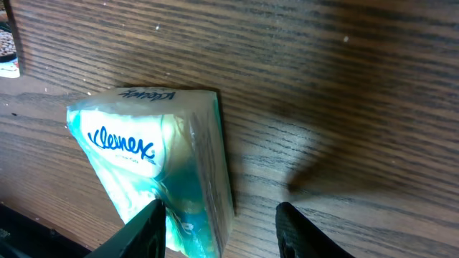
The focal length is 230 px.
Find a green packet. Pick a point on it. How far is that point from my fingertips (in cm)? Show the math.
Where the fingertips would meet: pixel (227, 213), depth ~ 9.5 cm
Green packet: pixel (145, 130), depth ~ 7.0 cm
Ahead = object depth - fingertip depth = 7.0 - 9.5 = -2.5 cm
Right of the fingertips ~ -2.4 cm
Down from the fingertips ~ -3.4 cm
Distance = sqrt(ahead**2 + right**2 + down**2) = sqrt((-2.5)**2 + (-2.4)**2 + (-3.4)**2) = 4.9 cm
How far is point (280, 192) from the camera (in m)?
0.100
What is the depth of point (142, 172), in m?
0.079
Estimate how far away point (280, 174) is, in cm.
9.5
